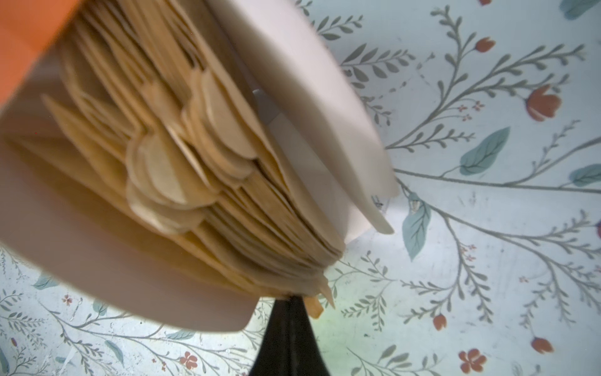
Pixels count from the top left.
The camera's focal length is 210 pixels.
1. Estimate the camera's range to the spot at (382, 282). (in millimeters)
140
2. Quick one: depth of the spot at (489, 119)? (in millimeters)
118
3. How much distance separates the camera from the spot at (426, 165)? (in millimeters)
126
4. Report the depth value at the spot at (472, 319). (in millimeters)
133
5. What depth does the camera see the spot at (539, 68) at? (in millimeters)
111
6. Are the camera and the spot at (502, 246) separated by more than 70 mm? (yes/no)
yes
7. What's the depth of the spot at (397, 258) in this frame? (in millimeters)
136
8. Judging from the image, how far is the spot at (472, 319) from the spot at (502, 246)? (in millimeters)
48
